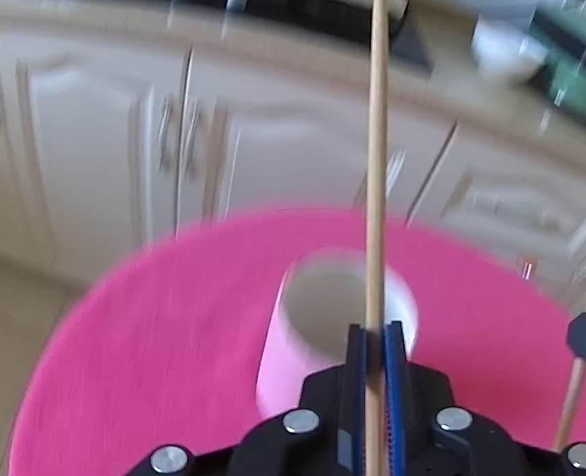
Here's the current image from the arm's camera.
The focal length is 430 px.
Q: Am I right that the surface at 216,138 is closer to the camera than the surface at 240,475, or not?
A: No.
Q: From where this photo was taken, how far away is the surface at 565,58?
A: 0.640 m.
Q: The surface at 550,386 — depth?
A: 0.336 m.
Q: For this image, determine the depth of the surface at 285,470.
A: 0.067 m.
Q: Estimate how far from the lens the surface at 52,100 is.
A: 0.643 m.
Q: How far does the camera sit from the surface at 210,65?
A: 0.570 m.
